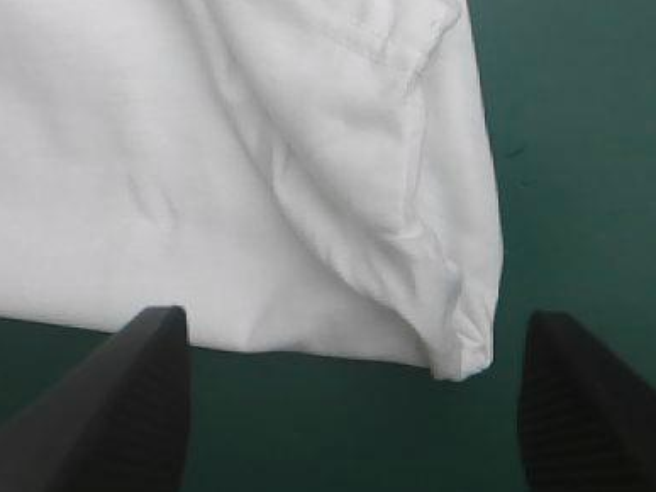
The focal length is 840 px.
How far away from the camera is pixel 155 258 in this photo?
0.880 feet

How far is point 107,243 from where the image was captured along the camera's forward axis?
0.269 meters

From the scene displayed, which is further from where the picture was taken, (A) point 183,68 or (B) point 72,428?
(A) point 183,68

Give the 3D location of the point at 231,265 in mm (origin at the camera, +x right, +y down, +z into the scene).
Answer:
(-30, 6, 265)

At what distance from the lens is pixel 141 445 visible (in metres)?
0.103

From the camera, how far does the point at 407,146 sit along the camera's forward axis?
0.743ft

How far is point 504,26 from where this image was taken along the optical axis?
0.806ft

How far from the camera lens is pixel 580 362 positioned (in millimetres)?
103

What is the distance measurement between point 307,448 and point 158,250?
0.078m

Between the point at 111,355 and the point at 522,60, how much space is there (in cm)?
18.0

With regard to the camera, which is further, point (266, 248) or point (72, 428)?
point (266, 248)

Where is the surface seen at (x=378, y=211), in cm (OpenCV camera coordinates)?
(1.4, -1.0, 22.9)

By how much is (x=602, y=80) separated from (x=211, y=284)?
13.5 centimetres

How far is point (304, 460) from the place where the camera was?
27.3 centimetres

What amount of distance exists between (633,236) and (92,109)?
0.560 ft

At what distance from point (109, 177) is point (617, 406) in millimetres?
204

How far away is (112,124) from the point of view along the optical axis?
26.3cm

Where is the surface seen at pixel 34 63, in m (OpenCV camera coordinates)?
(-0.093, -0.058, 0.263)

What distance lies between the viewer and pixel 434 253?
22.4cm

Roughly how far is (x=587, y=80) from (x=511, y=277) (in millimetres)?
64
